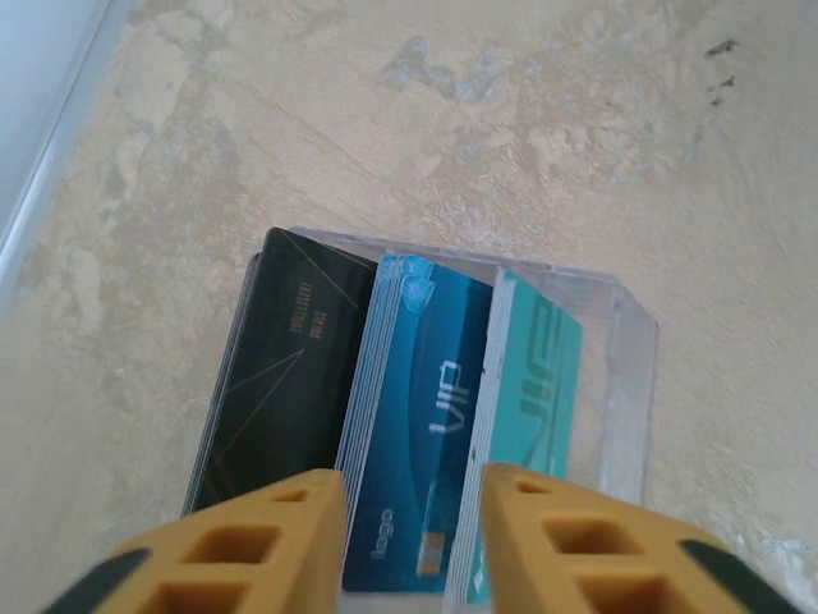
If this photo were mirrored left to right, would the black card at x=274, y=425 end up on the left half?
(1) yes (2) no

2

After mirroring the image left-to-right, would the blue credit card at x=407, y=505 sit to the left or right of the black card at x=274, y=425?
(1) right (2) left

2

